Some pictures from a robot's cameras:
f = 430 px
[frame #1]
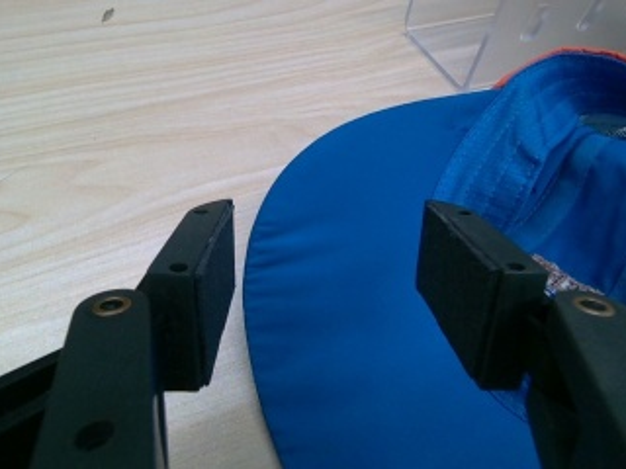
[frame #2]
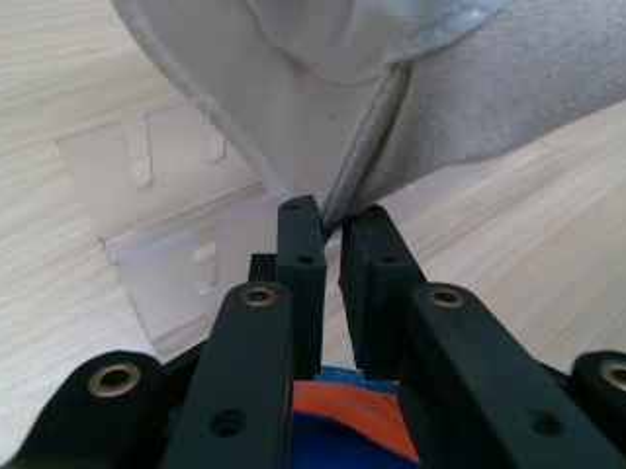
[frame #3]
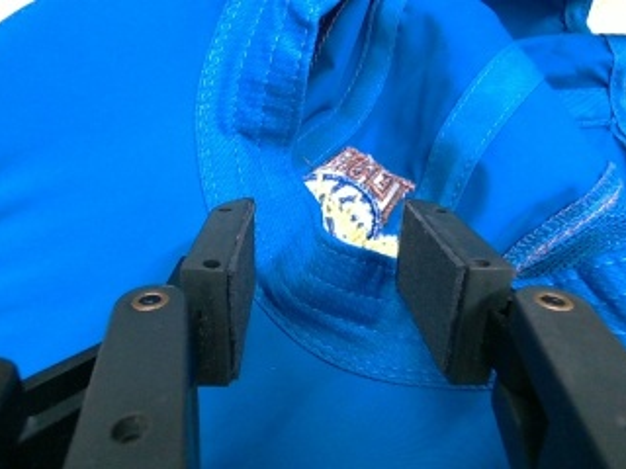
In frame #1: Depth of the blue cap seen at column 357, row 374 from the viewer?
141mm.
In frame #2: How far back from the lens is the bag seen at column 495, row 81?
87mm.
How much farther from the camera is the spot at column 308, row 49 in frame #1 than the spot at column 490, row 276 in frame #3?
174mm.
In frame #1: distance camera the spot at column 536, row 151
156mm.
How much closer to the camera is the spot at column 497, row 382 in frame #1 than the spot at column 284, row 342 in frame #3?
29mm.
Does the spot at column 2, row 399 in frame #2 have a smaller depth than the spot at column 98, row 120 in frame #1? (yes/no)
Yes.
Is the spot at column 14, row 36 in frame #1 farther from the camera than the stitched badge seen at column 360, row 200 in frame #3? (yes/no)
Yes.
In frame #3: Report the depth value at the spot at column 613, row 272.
96mm.
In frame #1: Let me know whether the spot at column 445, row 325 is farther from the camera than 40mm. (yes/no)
Yes.
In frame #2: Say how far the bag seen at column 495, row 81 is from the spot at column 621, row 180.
274mm.
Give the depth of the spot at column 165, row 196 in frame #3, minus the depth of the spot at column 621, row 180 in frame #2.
-178mm.
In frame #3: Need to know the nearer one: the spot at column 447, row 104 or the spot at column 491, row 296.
The spot at column 491, row 296.
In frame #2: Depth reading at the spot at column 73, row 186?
229mm.
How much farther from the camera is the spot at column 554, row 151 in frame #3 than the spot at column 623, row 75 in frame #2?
25mm.
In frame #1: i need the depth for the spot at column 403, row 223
159mm.
